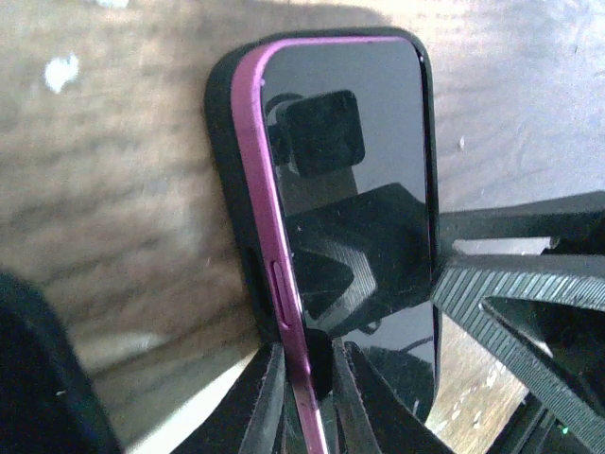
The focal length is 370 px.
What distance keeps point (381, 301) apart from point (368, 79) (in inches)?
2.57

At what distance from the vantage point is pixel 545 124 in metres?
0.226

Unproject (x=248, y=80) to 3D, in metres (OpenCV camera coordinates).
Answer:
(-0.012, -0.030, 0.075)

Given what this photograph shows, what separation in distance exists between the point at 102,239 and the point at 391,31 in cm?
9.1

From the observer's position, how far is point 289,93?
8.0cm

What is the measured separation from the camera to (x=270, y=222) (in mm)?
84

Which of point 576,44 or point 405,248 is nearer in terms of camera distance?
point 405,248

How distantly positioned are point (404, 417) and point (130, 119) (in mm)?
73

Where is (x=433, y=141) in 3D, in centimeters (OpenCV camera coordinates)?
(4.3, -3.0, 12.4)

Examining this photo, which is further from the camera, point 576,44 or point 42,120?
point 576,44

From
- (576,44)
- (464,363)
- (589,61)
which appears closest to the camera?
(464,363)

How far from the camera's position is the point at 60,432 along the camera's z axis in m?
0.063

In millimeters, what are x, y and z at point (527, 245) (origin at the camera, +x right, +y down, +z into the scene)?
(147, 10, 245)

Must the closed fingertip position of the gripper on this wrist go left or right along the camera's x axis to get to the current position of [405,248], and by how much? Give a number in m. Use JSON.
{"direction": "right", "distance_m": 0.032}

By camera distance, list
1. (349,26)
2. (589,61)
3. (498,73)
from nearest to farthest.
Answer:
(349,26), (498,73), (589,61)

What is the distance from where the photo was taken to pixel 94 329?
74 mm

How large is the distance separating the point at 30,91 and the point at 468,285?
0.114 m

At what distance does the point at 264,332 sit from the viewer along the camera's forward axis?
0.328 feet

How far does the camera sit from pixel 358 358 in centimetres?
8.0

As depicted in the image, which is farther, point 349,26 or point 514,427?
point 514,427

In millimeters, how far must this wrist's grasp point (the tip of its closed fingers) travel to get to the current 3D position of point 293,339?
8

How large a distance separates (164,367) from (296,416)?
0.130 feet

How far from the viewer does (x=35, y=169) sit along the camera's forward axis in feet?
0.208

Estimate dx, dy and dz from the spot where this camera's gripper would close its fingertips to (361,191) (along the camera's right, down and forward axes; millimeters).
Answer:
(15, -45, 7)

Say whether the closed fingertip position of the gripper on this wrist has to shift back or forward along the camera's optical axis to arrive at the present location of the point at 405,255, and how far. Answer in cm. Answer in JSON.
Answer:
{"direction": "forward", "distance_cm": 2.8}

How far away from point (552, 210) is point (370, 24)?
95mm

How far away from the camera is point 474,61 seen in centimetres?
15.6
